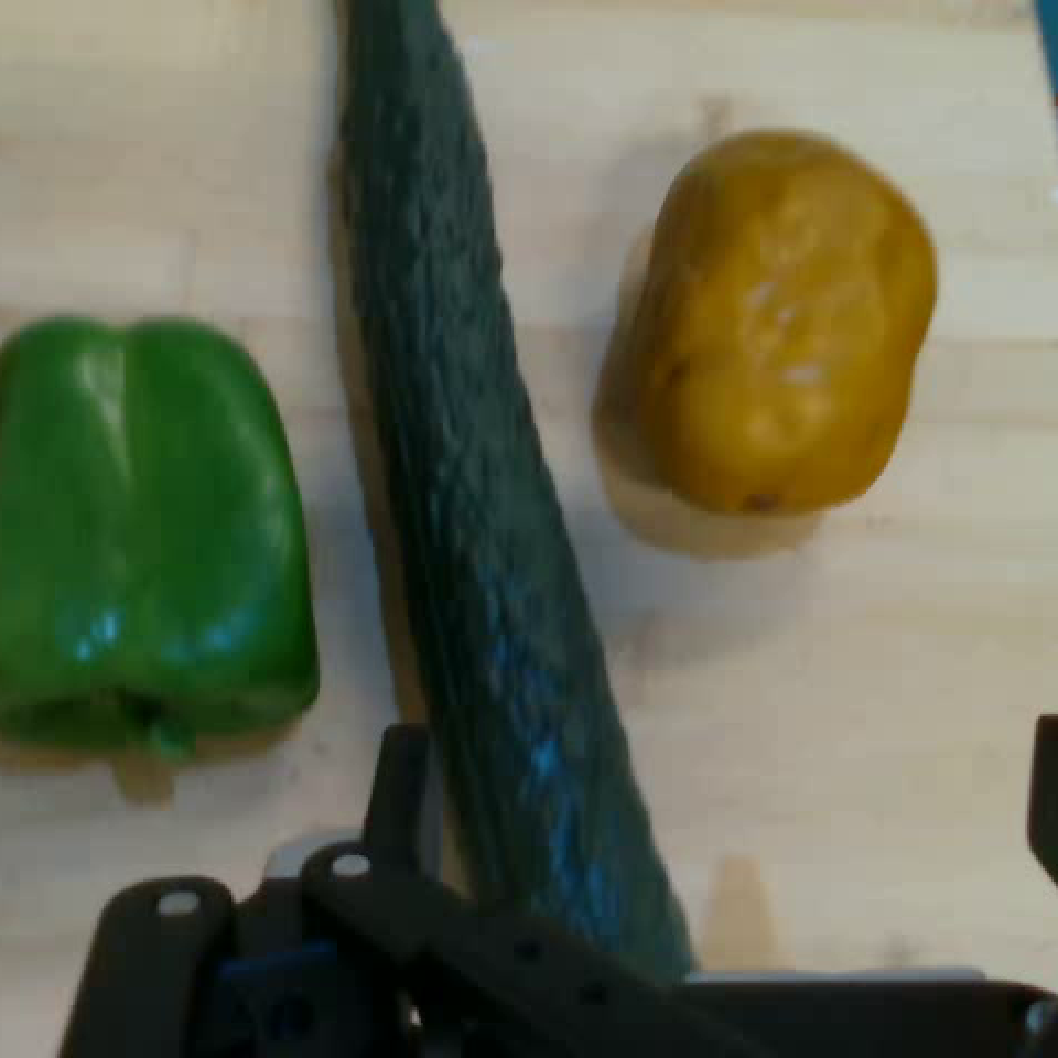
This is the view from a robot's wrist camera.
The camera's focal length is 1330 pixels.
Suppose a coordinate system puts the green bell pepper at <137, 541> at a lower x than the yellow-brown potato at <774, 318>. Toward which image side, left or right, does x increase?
Right
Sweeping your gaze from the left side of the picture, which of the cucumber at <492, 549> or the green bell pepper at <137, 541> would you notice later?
The cucumber
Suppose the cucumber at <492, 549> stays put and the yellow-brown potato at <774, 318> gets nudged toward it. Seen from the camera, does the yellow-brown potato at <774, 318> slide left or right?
Left
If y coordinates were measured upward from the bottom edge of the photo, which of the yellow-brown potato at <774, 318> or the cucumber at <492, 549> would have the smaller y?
The cucumber
